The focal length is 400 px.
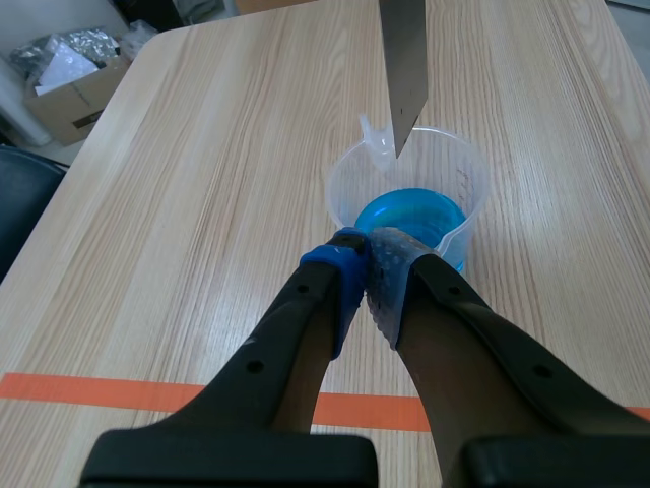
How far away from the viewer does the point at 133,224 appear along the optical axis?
0.393 m

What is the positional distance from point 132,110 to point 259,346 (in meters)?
0.543

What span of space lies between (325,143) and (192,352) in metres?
0.228

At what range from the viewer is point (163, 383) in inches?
11.49

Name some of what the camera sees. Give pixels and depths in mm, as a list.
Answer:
- plate (403, 61): 167 mm

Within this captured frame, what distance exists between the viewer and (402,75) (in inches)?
6.69

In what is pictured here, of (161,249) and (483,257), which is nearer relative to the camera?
(483,257)

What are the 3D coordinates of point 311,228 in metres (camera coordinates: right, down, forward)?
(-0.015, -0.019, 0.341)

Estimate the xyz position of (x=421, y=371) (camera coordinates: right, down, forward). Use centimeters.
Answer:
(2.1, 2.7, 9.0)

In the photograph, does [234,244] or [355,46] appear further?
[355,46]

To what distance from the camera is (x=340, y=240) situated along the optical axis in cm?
10.7

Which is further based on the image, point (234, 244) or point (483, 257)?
point (234, 244)

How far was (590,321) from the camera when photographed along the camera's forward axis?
0.822 ft

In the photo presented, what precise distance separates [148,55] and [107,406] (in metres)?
0.512

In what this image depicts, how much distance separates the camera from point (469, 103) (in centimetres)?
38.2

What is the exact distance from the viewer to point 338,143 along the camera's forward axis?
391 mm

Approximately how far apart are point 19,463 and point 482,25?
0.588m

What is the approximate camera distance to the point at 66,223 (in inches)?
16.43
